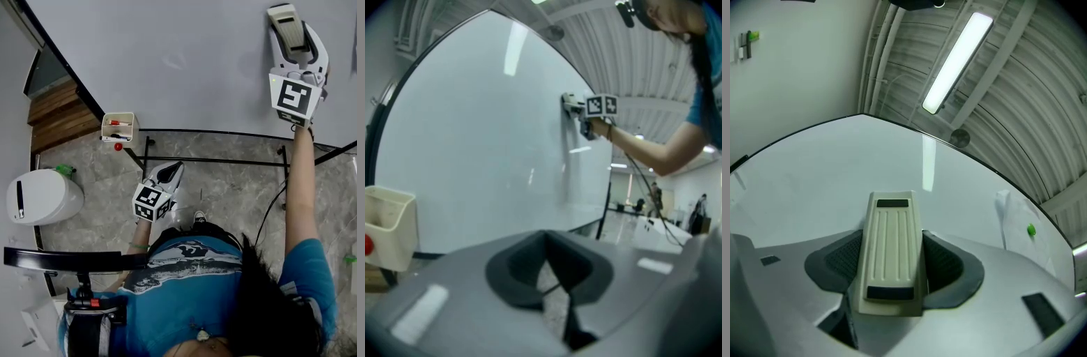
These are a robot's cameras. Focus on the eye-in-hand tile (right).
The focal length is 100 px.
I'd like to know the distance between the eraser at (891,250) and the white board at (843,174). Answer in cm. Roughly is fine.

15 cm

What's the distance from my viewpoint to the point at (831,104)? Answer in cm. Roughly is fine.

123 cm

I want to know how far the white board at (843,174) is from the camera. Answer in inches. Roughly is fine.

6 in

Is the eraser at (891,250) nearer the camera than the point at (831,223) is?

Yes

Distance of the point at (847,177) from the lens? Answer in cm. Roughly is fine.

16 cm

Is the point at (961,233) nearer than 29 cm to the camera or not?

Yes

